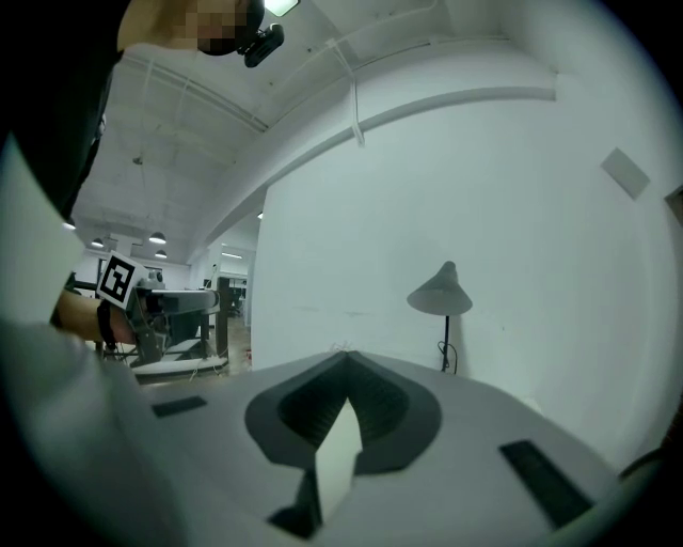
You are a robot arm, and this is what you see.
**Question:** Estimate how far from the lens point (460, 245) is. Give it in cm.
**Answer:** ~51.5 cm

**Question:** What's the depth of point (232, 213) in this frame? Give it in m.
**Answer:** ~1.879 m

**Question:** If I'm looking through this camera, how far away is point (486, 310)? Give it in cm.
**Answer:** ~43.8 cm

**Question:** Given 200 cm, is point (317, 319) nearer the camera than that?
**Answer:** Yes

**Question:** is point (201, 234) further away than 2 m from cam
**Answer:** Yes

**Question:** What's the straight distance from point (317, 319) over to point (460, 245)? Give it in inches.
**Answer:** ~28.7 in

